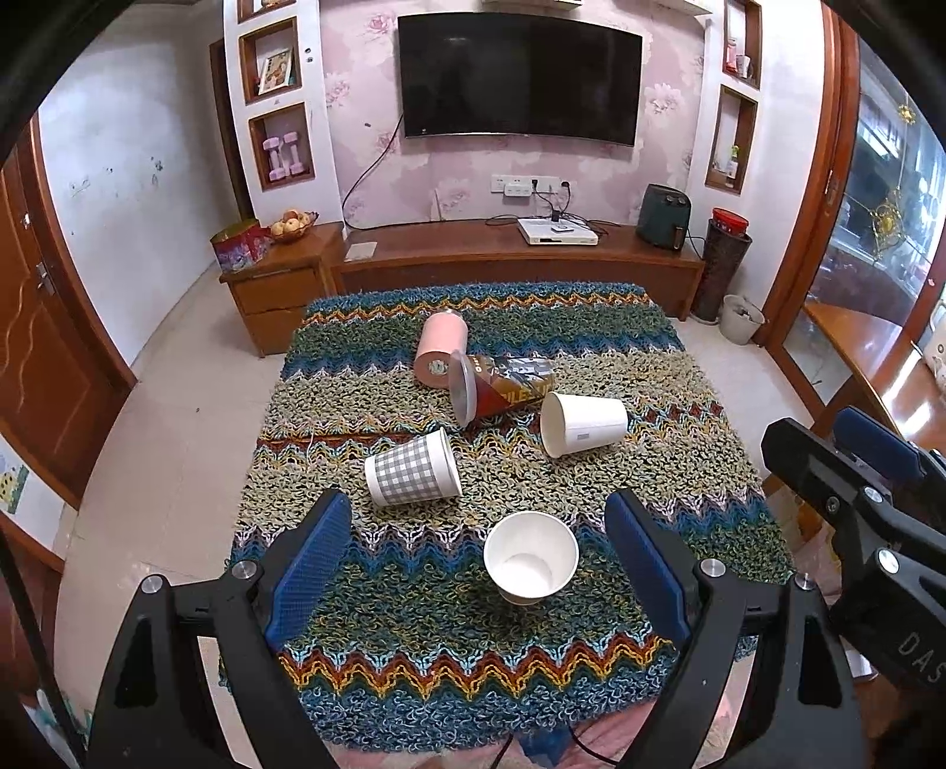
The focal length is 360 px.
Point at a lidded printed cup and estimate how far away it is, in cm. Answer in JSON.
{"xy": [500, 391], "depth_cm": 39.6}
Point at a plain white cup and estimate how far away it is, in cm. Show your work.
Location: (583, 423)
Opposite edges: (584, 396), (584, 451)
Apparent size = 451 - 396 = 55 px
Real size: about 5.9 cm
Distance from the camera = focal length * real size / apparent size = 360 * 5.9 / 55 = 38.6 cm
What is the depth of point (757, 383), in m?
1.378
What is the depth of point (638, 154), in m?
1.384
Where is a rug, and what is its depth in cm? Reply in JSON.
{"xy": [414, 663], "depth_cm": 25.7}
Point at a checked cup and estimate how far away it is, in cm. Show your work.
Location: (412, 477)
Opposite edges: (403, 443), (419, 502)
Apparent size = sqrt((419 - 403)^2 + (502 - 443)^2) = 61 px
Real size: about 5.8 cm
Distance from the camera = focal length * real size / apparent size = 360 * 5.8 / 61 = 34.2 cm
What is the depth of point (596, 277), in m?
1.467
